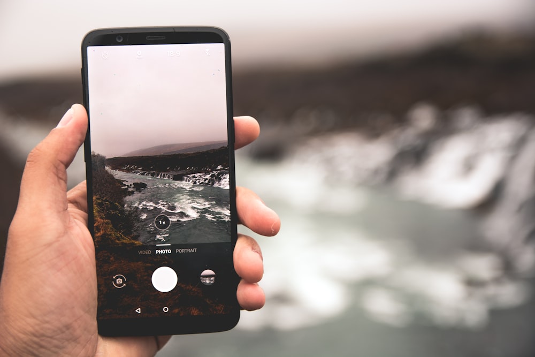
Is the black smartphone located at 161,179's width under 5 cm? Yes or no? no
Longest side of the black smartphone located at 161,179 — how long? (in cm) around 15.5 cm
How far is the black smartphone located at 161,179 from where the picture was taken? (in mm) 260 mm.
